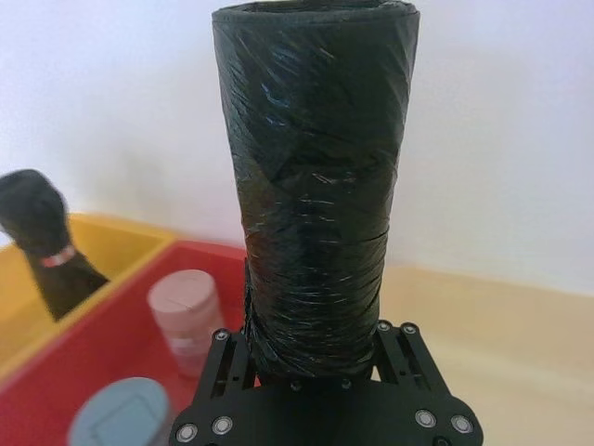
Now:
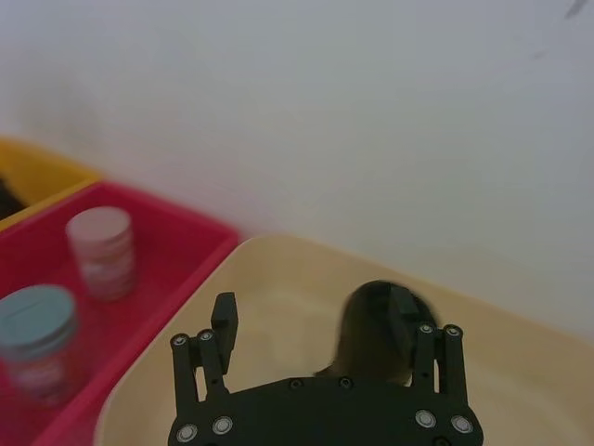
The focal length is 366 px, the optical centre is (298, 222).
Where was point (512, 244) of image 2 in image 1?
out of view
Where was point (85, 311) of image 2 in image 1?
[180, 394]
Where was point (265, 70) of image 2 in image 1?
hidden
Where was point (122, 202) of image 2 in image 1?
[200, 260]
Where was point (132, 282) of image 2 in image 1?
hidden
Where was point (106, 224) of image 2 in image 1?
[189, 289]
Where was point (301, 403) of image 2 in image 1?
on the gripper
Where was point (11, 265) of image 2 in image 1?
[97, 350]
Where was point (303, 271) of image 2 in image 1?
[424, 309]
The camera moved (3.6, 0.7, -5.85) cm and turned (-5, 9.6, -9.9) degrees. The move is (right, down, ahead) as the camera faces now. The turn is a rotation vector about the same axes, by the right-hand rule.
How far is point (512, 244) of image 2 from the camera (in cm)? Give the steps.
In image 1: out of view, so can't triangulate
Estimated depth ≈ 29.7 cm
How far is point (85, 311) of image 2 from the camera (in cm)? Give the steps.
In image 1: (180, 394)
Lens distortion: small
Without the rotation = (180, 394) rotated by (5, -9.6, 9.9) degrees = (86, 339)
Shift in y = 339 − 311 = 28 px
Pixels from centre = 339 − 222 = 117 px
Depth = (focal length × move down − pixels from centre × move ahead) ÷ shift = (366 × 0.7 − 117 × (-5.85)) ÷ 28 = (256.2 − (-684.45)) ÷ 28 = 940.65 ÷ 28 = 33.6 cm
